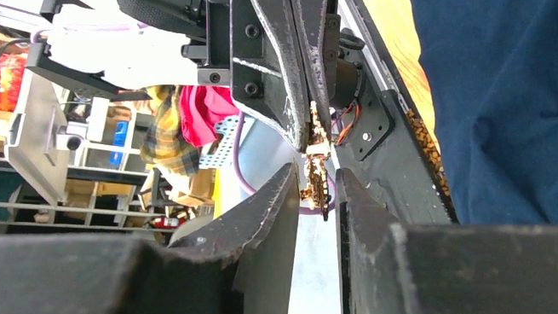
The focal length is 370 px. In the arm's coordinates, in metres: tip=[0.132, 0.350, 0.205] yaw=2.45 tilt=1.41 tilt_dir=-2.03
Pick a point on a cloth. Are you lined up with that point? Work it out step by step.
Cloth: at (554, 4)
Going straight down, the gripper lands at: (554, 213)
Error right in the image ≈ 0.042 m
Error up in the image ≈ 0.136 m
Image right, in the arm's axes = (cos(yaw), sin(yaw)) = (cos(2.45), sin(2.45)) = (-0.770, 0.638)
Image up, in the arm's axes = (-sin(yaw), cos(yaw)) = (-0.638, -0.770)
Move = error right × image right + error up × image up = 0.042 × (-0.770, 0.638) + 0.136 × (-0.638, -0.770) = (-0.119, -0.078) m
Goal = tip + move = (0.132, 0.350) + (-0.119, -0.078) = (0.013, 0.272) m
Distance to move = √((-0.119)² + (-0.078)²) = 0.142 m
Lined up (within 0.02 m)? 0.142 ≥ 0.02, so no
